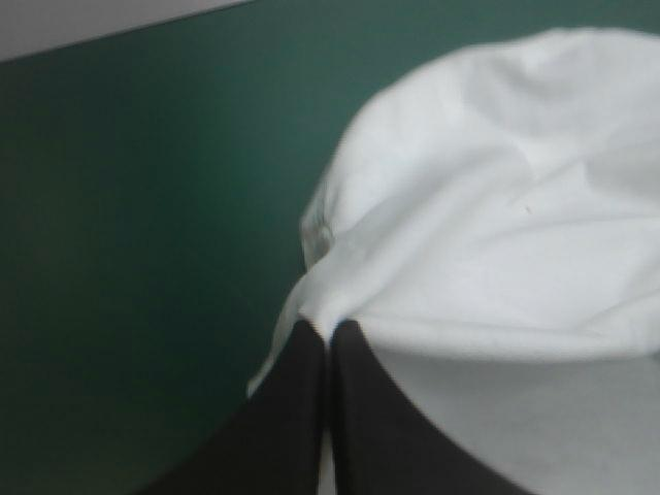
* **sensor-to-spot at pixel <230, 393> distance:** 0.38 metres
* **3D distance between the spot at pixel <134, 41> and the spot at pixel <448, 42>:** 0.28 metres
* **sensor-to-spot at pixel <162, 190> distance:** 0.42 metres
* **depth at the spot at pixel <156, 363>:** 0.39 metres
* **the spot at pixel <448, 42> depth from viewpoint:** 0.45 metres
